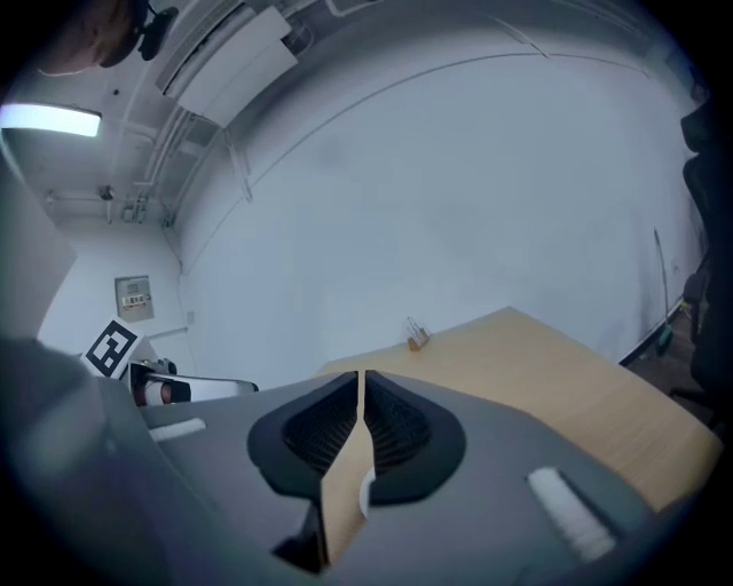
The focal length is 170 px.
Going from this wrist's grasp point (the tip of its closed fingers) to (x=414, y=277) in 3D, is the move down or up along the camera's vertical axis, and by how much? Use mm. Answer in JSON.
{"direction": "up", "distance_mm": 95}

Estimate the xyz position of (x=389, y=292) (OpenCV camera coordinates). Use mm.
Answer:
(96, 15, 674)

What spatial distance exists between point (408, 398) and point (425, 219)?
64.2cm

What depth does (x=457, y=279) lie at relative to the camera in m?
0.587

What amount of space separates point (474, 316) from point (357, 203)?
0.640m

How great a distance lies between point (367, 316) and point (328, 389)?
63.7 centimetres

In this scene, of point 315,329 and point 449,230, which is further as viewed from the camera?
point 315,329

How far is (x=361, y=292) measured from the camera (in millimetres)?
710

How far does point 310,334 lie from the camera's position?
2.644ft

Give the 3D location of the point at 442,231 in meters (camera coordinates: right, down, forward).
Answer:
(0.280, -0.207, 0.582)

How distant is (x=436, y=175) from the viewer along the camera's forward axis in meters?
0.557

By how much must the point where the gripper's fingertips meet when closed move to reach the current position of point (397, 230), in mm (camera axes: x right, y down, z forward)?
(131, -275, 530)

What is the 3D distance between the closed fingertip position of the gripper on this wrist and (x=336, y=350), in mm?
720

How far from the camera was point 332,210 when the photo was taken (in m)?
0.712

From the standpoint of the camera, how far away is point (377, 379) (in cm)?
9.0

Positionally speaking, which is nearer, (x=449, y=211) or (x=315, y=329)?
(x=449, y=211)

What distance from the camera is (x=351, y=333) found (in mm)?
743

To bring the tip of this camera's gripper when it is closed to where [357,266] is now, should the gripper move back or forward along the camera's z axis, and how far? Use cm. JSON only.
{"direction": "forward", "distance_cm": 59.7}

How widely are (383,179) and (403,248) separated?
29.9 centimetres

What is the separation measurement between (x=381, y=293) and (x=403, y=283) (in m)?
0.096

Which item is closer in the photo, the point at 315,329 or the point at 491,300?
the point at 491,300

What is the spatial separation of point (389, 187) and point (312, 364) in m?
0.892

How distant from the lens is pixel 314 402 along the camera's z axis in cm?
6.7

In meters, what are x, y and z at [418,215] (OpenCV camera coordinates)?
(0.198, -0.272, 0.603)

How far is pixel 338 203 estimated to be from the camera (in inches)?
27.57
